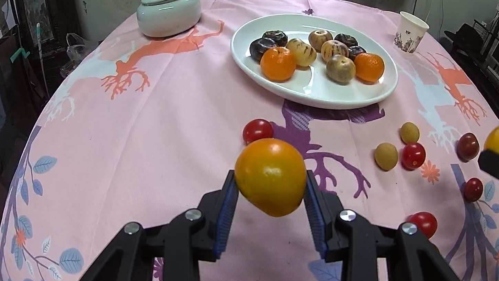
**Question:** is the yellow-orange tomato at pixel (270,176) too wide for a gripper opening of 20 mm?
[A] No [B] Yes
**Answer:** [B]

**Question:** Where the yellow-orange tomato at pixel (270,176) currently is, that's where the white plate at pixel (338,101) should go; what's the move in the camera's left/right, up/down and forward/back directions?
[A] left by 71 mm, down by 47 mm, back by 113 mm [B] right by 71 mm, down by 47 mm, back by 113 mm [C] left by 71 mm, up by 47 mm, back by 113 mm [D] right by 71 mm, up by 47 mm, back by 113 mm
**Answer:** [A]

